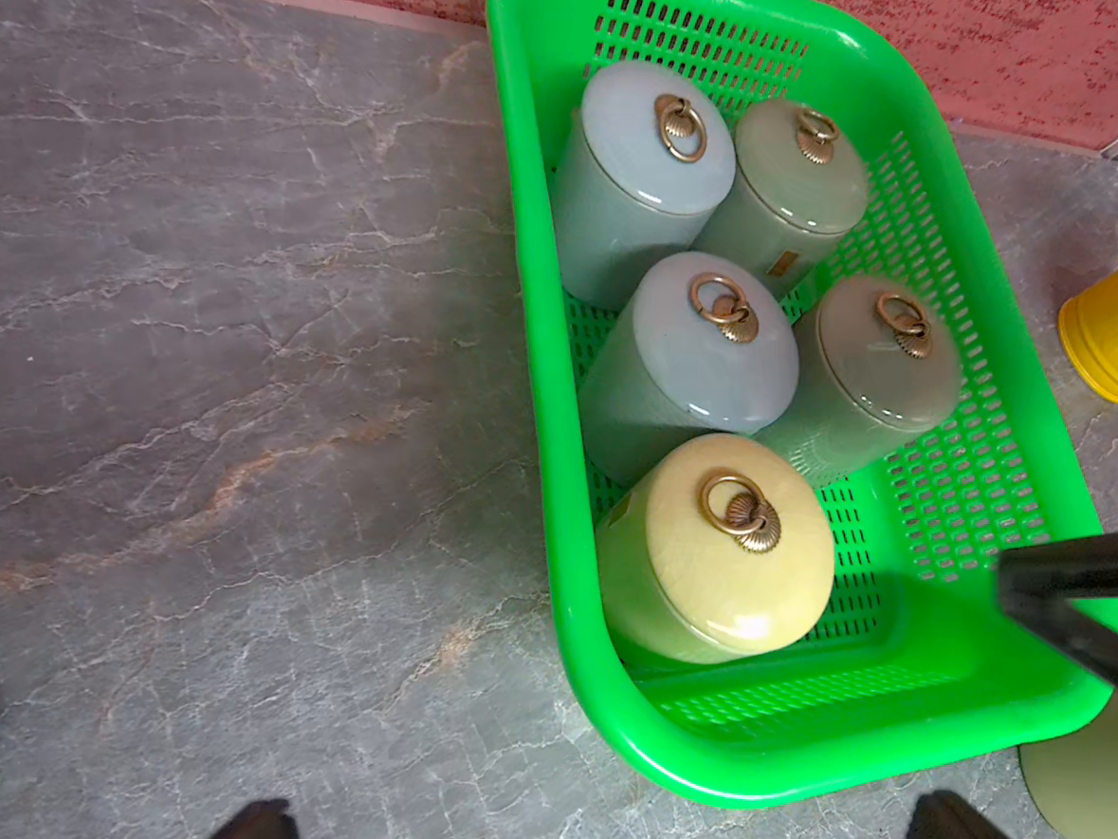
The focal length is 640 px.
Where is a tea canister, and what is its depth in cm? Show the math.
Position in the image: (694, 367)
Opposite edges: (642, 278), (705, 431)
Span in pixels = sqrt((705 - 642)**2 + (431 - 278)**2) = 165 px
True span ~ 6.5 cm
Distance from the camera = focal length * true span / span in pixels = 640 * 6.5 / 165 = 25.2 cm
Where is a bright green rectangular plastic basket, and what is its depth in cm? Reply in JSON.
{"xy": [814, 739], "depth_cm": 21.8}
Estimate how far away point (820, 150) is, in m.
0.33
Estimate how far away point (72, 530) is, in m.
0.24
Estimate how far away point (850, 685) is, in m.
0.29
